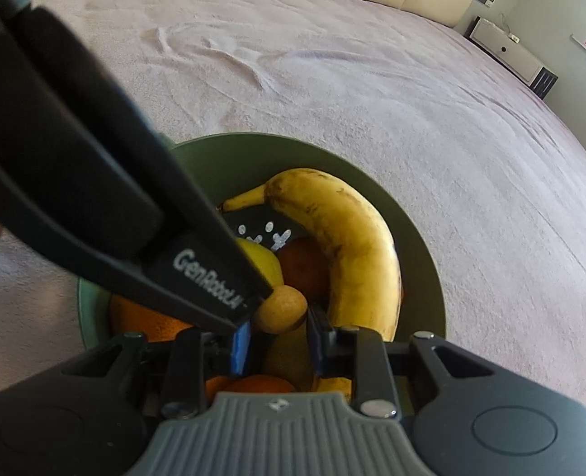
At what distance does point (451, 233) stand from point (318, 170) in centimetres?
20.1

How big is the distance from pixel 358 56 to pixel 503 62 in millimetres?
1415

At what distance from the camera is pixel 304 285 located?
0.700 feet

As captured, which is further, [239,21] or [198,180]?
[239,21]

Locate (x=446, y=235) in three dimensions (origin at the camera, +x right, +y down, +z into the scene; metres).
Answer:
(0.160, -0.002, 0.330)

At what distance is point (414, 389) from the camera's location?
0.080 m

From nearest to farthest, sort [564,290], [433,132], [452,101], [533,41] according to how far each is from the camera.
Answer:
[564,290], [433,132], [452,101], [533,41]

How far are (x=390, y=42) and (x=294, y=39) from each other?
0.320 m

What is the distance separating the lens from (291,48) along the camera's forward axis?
0.488 m

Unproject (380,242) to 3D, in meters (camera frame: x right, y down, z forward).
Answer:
(0.044, 0.003, 0.169)

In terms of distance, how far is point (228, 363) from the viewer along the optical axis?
0.092 metres

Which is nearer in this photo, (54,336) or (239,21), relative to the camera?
(54,336)

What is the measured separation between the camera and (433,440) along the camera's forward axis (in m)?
0.050

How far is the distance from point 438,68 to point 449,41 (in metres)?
0.465

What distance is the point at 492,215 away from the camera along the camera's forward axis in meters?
0.388

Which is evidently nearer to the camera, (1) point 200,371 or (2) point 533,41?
(1) point 200,371

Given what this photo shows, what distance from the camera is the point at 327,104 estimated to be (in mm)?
408

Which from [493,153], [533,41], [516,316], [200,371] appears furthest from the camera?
[533,41]

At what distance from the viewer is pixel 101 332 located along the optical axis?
135 millimetres

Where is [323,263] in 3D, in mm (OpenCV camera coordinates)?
(19, 16, 214)

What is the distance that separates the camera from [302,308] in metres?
0.136

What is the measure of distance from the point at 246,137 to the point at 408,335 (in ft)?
0.506

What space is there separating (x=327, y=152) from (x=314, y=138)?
0.148 meters
